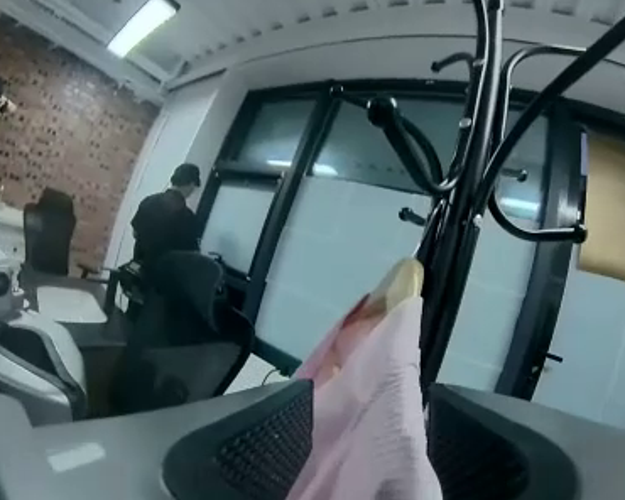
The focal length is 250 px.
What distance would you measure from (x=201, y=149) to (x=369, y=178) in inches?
59.72

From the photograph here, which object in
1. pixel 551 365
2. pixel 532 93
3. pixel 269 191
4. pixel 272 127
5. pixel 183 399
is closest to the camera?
pixel 183 399

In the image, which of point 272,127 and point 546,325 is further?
point 272,127

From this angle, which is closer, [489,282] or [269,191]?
[489,282]

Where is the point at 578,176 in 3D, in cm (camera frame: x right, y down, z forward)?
(131.8, -41.4, 83.9)

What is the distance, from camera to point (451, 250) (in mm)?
191

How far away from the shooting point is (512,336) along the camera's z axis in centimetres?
94.5

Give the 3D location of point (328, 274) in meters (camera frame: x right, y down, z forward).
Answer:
(0.095, 0.148, 1.546)

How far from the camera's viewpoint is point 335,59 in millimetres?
1598

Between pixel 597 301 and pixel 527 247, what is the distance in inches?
17.64

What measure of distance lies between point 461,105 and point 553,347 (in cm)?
152.1

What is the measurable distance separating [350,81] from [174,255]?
172.8 centimetres

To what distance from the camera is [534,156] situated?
103.9 cm

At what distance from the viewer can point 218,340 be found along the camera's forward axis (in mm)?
650

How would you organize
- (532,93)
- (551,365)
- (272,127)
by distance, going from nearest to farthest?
(551,365), (532,93), (272,127)

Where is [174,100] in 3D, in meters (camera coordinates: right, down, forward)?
(-1.626, -1.687, 2.649)

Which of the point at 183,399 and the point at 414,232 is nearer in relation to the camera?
the point at 183,399

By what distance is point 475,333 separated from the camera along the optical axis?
1048 millimetres

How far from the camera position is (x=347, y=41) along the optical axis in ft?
4.625

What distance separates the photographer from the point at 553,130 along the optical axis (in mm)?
955

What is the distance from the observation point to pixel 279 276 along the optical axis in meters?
1.737

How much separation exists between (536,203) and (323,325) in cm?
139.7

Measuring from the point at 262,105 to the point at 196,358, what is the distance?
2.322 metres
